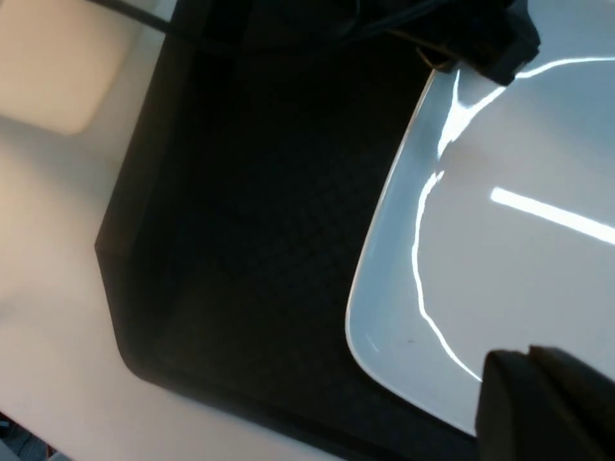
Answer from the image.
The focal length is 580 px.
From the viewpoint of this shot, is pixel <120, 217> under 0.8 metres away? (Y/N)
Y
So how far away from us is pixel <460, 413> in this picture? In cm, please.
Estimated at 30.7 centimetres.
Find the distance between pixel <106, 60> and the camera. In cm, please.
Depth: 40.0 centimetres.
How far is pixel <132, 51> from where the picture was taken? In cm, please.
Close to 41.3 centimetres.
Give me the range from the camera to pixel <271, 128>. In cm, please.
Close to 37.0 centimetres.
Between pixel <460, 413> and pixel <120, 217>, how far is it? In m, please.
It's about 0.230 metres.
